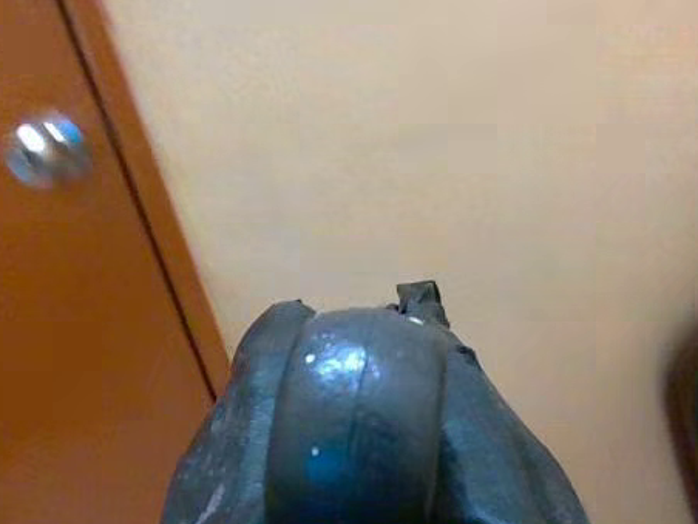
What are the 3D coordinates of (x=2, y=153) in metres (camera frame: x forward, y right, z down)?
(0.567, -0.325, -0.101)

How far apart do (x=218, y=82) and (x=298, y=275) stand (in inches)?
7.63

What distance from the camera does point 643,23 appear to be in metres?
0.51

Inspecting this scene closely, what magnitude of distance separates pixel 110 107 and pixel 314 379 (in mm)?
551

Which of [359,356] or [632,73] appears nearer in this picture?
[359,356]

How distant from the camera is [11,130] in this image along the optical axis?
55.8 cm

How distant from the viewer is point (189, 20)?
1.697 feet

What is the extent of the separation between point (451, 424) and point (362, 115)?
498 mm

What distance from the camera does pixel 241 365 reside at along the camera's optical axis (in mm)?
75

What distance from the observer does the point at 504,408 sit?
7.2 cm

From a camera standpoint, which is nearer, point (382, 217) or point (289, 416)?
point (289, 416)

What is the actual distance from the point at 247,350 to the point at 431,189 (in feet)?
1.65

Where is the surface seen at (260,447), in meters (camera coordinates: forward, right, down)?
(0.062, -0.009, 0.019)

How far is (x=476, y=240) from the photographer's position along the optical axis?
1.913ft

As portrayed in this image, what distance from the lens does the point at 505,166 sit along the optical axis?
0.56 metres

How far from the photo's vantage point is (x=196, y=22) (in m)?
0.52

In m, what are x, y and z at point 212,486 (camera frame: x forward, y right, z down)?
(0.061, -0.014, 0.022)

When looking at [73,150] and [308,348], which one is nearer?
[308,348]

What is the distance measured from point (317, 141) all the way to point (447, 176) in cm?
11.8

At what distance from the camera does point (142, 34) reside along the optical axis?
0.52 metres

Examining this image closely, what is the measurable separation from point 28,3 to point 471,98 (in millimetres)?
383
